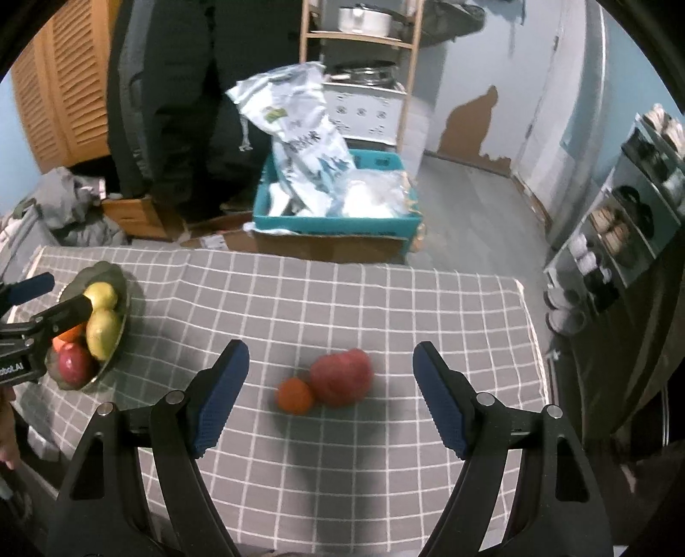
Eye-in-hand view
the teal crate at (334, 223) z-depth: 521 mm
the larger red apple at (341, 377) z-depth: 265 mm
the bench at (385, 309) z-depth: 382 mm
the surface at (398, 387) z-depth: 323 mm
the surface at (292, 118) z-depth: 491 mm
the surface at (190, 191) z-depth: 594 mm
